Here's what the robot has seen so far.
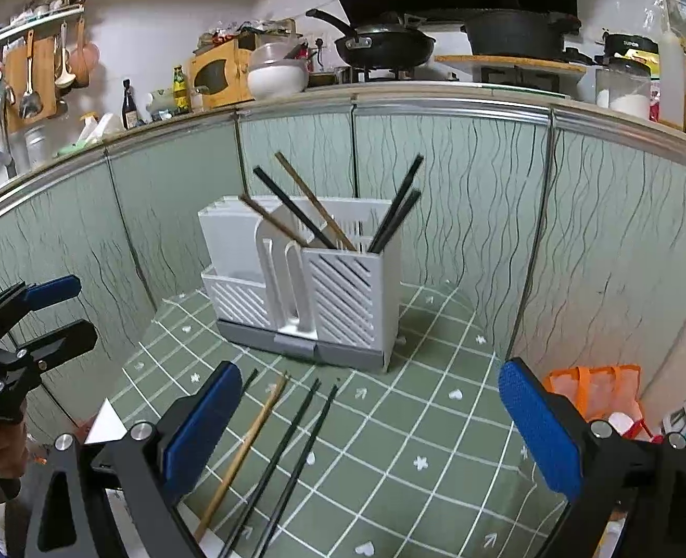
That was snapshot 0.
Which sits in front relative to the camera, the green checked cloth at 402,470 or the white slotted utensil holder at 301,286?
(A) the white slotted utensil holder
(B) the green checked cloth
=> B
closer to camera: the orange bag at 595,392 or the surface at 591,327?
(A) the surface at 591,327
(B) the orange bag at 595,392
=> B
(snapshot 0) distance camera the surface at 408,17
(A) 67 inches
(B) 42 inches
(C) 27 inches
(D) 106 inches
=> C
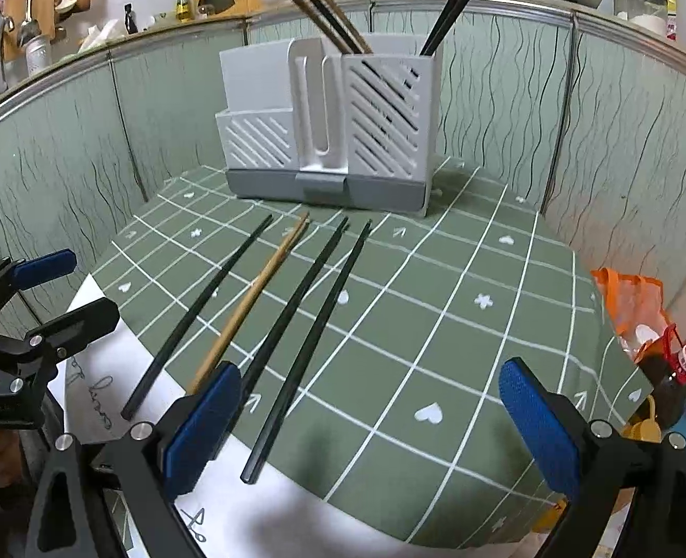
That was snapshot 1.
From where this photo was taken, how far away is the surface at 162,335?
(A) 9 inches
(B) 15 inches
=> A
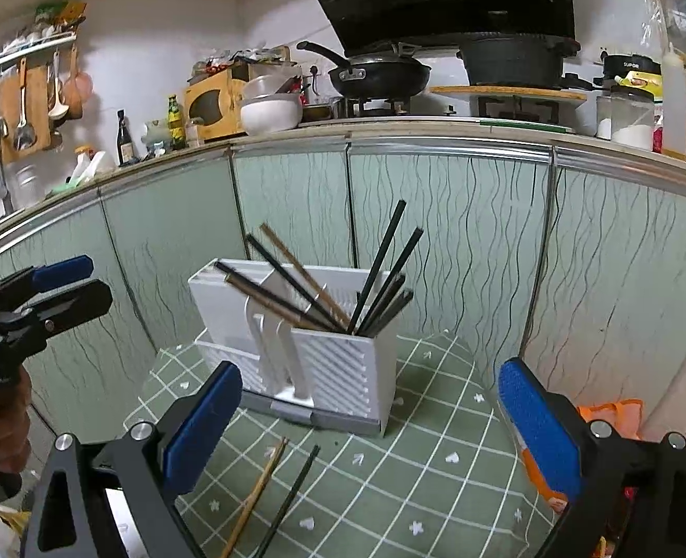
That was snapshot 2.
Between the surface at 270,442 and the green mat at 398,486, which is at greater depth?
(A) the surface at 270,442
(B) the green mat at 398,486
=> A
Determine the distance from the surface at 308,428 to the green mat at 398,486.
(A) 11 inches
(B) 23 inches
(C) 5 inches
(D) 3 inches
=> C
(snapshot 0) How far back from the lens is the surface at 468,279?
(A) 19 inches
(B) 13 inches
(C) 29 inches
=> C
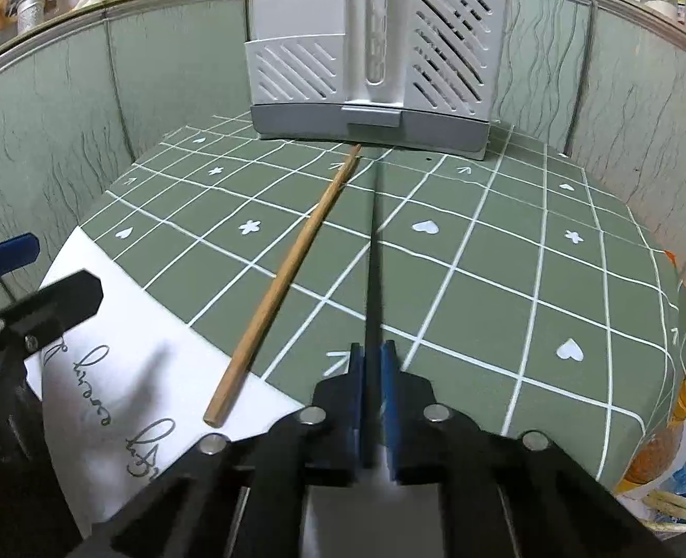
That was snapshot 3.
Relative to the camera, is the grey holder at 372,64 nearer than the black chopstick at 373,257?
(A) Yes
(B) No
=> B
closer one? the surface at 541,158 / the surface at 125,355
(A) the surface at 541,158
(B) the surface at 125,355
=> B
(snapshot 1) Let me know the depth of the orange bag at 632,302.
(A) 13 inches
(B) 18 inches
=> B
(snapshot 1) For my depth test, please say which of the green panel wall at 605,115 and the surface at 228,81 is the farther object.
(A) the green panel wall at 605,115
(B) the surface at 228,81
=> A
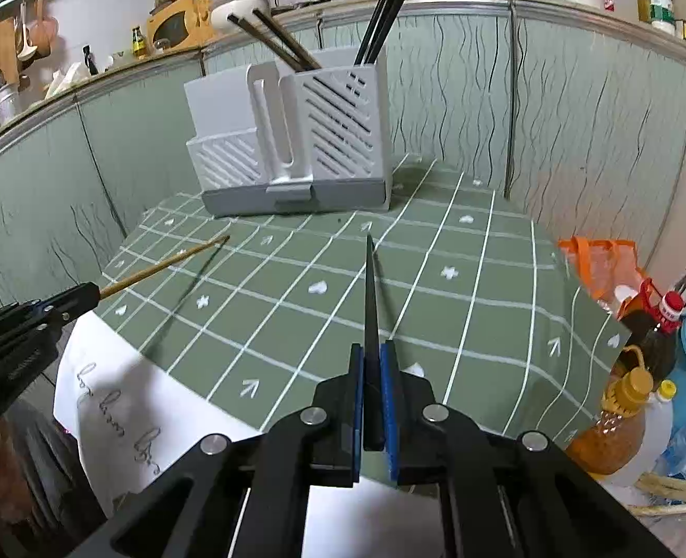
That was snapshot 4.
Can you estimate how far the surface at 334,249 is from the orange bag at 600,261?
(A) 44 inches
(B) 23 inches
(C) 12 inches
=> B
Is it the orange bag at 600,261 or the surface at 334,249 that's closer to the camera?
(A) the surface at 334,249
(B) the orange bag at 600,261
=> A
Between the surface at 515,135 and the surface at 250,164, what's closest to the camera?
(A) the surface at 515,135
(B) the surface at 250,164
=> B
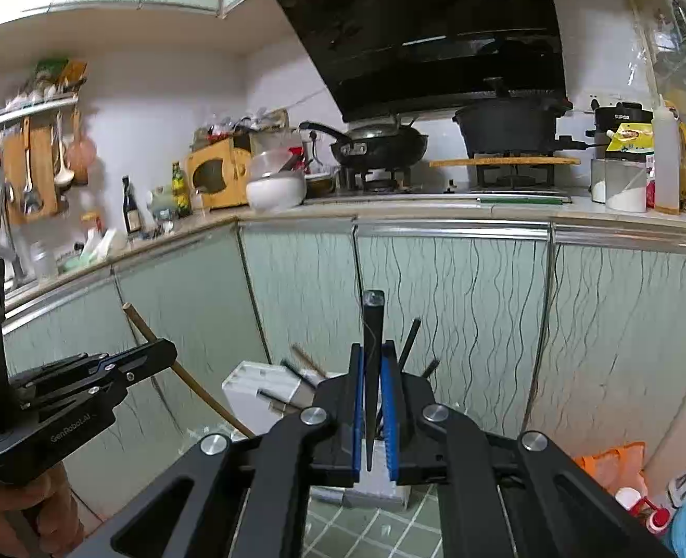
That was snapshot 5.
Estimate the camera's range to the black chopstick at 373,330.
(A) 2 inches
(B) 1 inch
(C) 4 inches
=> C
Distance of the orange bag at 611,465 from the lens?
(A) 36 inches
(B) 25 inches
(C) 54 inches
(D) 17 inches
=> D
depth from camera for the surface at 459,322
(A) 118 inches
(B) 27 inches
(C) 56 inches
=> B
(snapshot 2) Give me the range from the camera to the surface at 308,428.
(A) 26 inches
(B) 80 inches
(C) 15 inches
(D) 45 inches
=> C
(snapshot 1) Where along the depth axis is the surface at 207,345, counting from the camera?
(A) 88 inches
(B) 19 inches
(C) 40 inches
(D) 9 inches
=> D
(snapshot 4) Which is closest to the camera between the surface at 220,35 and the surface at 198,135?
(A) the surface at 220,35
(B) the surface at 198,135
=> B
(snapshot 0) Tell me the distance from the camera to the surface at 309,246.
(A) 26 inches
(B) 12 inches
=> B
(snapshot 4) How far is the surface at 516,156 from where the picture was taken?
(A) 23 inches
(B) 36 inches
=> A
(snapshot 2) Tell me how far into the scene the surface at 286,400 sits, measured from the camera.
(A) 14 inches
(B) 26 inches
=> A
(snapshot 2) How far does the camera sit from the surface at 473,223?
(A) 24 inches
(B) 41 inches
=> A
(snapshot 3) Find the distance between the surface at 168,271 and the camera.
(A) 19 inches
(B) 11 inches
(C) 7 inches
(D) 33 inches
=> C
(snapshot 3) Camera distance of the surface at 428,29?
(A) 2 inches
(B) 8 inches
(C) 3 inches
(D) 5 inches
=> B
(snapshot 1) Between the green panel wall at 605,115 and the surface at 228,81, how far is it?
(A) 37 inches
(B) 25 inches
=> B
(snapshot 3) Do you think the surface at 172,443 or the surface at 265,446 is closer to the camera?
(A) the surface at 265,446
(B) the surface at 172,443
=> A
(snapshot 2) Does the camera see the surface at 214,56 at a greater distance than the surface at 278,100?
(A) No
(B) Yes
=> B
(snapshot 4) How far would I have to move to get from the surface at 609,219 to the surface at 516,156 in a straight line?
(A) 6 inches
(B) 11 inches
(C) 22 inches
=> B
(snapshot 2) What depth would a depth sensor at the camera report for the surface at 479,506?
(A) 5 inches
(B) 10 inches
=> B
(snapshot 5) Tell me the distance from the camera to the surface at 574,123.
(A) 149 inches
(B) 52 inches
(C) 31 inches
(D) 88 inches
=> C
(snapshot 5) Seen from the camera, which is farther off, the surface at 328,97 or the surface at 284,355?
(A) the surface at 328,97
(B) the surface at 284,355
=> A
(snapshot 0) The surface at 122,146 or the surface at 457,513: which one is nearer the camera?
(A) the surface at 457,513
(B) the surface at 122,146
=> A
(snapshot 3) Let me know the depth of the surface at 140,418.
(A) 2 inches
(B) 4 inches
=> B
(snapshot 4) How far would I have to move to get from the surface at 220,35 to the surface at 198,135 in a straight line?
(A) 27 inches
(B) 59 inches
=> A
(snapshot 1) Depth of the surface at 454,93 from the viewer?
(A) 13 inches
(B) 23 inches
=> B
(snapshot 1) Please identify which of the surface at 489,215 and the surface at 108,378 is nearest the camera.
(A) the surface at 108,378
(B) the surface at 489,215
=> A
